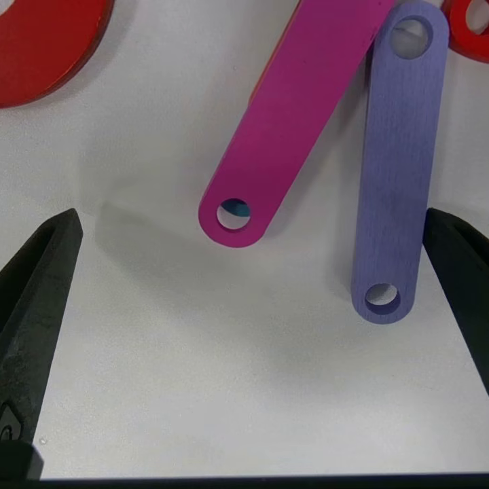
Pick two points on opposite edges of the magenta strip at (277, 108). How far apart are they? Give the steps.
Real size ≈ 2.1 cm
Endpoints: (251, 94), (322, 131)
Size in pixels = √((322 − 251)² + (131 − 94)²) = 80 px
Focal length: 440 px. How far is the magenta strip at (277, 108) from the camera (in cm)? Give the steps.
Depth = focal length × real size ÷ size in pixels = 440 × 2.1 ÷ 80 = 11.6 cm
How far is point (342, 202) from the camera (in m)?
0.131
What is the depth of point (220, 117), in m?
0.123
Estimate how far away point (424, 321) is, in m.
0.143
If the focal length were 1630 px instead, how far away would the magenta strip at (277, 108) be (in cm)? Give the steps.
Depth = focal length × real size ÷ size in pixels = 1630 × 2.1 ÷ 80 = 42.8 cm
